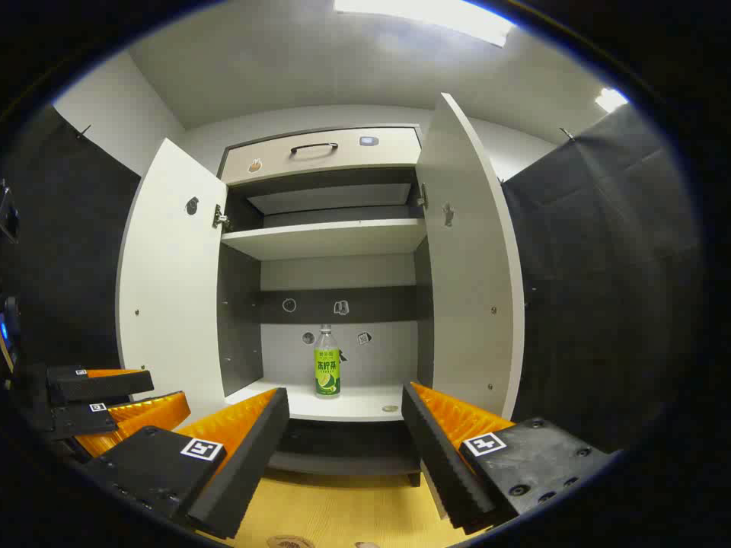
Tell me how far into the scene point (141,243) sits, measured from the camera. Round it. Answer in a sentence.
Point (141,243) sits 0.27 m from the camera.
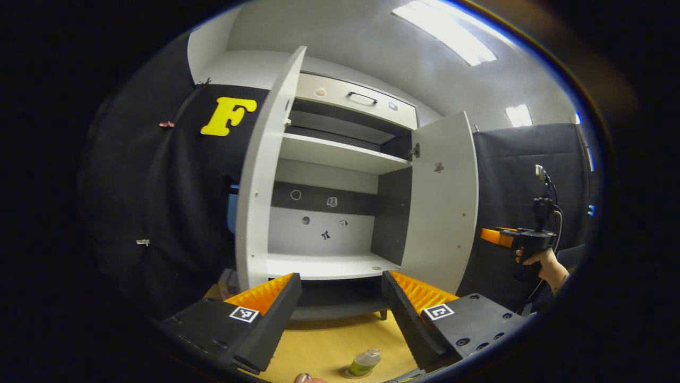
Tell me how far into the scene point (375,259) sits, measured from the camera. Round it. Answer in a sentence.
Point (375,259) sits 0.69 m from the camera.
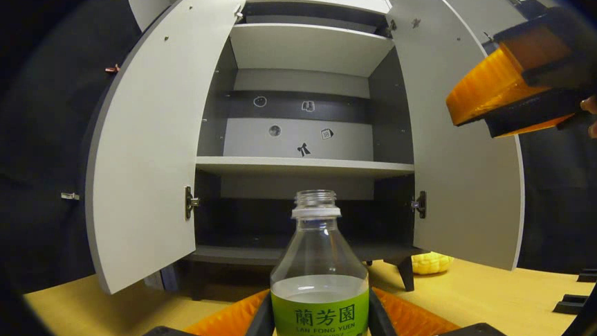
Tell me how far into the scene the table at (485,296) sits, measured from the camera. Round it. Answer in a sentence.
The table at (485,296) sits 0.31 m from the camera.
